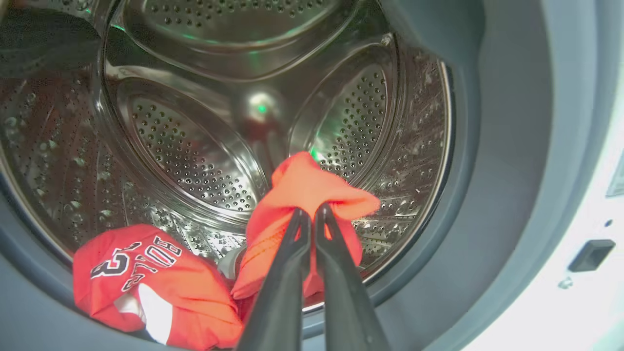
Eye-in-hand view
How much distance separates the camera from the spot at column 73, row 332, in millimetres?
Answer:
Roughly 154 millimetres from the viewpoint.
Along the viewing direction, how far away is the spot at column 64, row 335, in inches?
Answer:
Roughly 5.9 inches from the viewpoint.
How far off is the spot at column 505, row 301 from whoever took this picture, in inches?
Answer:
The spot at column 505, row 301 sits about 4.0 inches away.
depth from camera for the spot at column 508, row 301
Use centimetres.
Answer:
The spot at column 508, row 301 sits about 10.1 centimetres away.
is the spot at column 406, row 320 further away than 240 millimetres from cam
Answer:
No.
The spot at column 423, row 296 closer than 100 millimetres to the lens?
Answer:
No.
